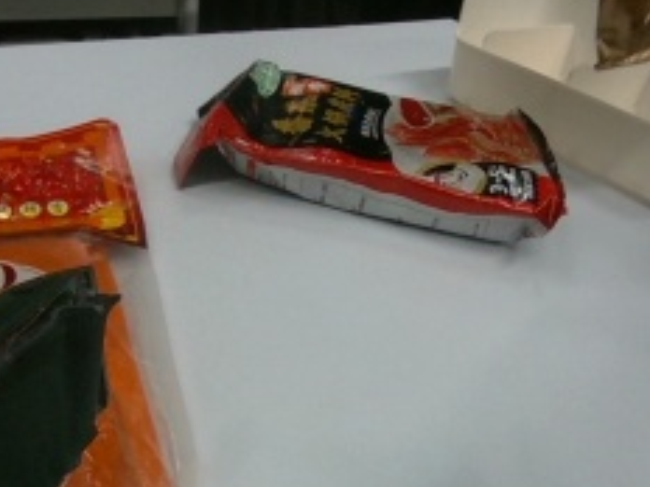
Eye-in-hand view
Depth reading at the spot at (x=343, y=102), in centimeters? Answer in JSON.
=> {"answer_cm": 40.3}
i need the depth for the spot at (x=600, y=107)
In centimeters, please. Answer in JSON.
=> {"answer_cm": 40.3}
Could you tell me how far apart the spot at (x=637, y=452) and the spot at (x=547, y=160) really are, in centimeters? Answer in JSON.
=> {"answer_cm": 18.0}
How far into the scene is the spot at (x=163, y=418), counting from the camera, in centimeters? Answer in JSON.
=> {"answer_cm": 19.9}
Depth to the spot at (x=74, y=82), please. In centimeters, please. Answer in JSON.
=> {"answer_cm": 41.6}
